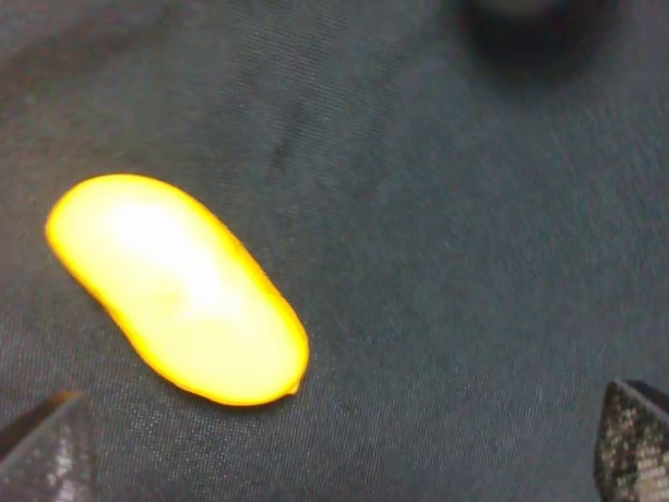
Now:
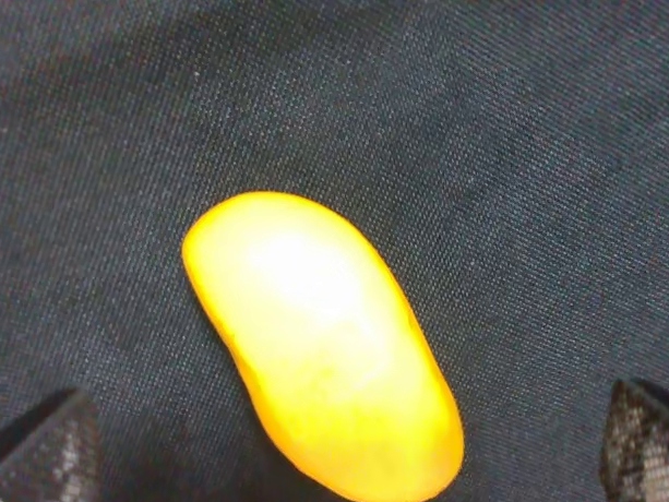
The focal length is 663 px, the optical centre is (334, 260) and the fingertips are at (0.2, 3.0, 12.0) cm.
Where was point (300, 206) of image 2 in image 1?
[132, 181]
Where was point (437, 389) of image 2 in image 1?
[269, 298]
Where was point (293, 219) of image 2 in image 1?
[126, 191]
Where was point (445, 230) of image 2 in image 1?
[268, 185]
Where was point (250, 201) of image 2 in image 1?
[91, 184]
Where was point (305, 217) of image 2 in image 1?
[136, 187]
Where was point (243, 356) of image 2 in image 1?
[115, 307]
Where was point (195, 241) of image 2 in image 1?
[55, 224]
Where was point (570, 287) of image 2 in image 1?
[380, 213]
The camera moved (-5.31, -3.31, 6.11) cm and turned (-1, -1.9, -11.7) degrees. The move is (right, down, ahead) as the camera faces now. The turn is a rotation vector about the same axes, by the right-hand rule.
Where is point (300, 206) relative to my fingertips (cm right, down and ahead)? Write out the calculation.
Same point in image 1: (132, 181)
Lens distortion: small
Without the rotation = (132, 181) rotated by (1, 1.9, 11.7) degrees = (176, 133)
Disparity in x = 176 - 300 = -124 px
Pixels from centre = 176 - 334 = -158 px
Depth = (focal length · move right - pixels from centre · move ahead) / disparity = (663 · (-5.31) - (-158) · 6.11) / (-124) = (-3520.53 - (-965.38)) / (-124) = -2555.15 / (-124) = 20.6 cm
Right of the camera = (x - centre x) · depth / focal length = (300 - 334) · 20.6 / 663 = -1.1 cm
Down from the camera = (y - centre y) · depth / focal length = (206 - 260) · 20.6 / 663 = -1.7 cm
Offset = (right, down, depth) - fingertips = (-1.1, -1.7, 20.6) - (0.2, 3.0, 12.0) = (-1.3, -4.7, 8.6) cm
Between the fingers? no
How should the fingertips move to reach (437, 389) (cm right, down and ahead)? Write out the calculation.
Same point in image 1: (269, 298)
Lens distortion: small
Without the rotation = (269, 298) rotated by (1, 1.9, 11.7) degrees = (286, 275)
Disparity in x = 286 - 437 = -151 px
Pixels from centre = 286 - 334 = -48 px
Depth = (focal length · move right - pixels from centre · move ahead) / disparity = (663 · (-5.31) - (-48) · 6.11) / (-151) = (-3520.53 - (-293.28)) / (-151) = -3227.25 / (-151) = 21.4 cm
Right of the camera = (x - centre x) · depth / focal length = (437 - 334) · 21.4 / 663 = 3.3 cm
Down from the camera = (y - centre y) · depth / focal length = (389 - 260) · 21.4 / 663 = 4.2 cm
Offset = (right, down, depth) - fingertips = (3.3, 4.2, 21.4) - (0.2, 3.0, 12.0) = (3.1, 1.2, 9.4) cm
Between the fingers? no
